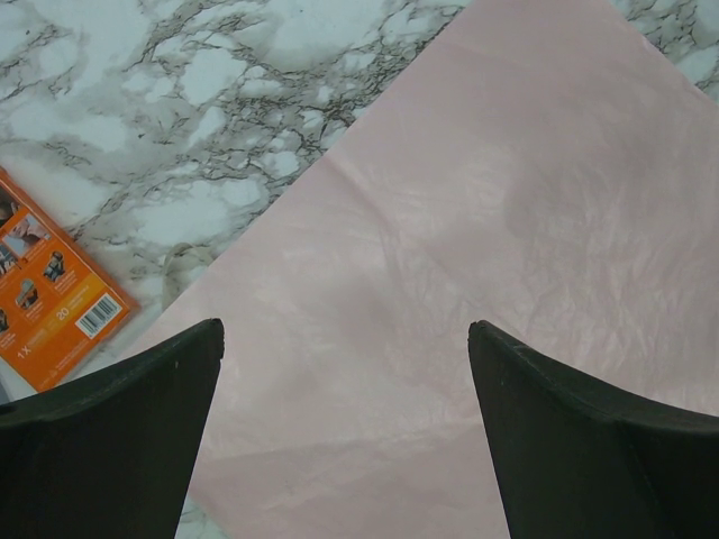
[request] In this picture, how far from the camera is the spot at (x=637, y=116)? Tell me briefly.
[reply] About 39.0 centimeters.
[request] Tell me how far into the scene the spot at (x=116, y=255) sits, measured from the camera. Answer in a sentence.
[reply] It's 37.0 centimeters away.
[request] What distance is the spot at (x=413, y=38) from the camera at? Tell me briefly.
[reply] Roughly 38.0 centimeters from the viewpoint.
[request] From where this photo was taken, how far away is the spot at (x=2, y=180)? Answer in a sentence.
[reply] The spot at (x=2, y=180) sits about 34.3 centimeters away.
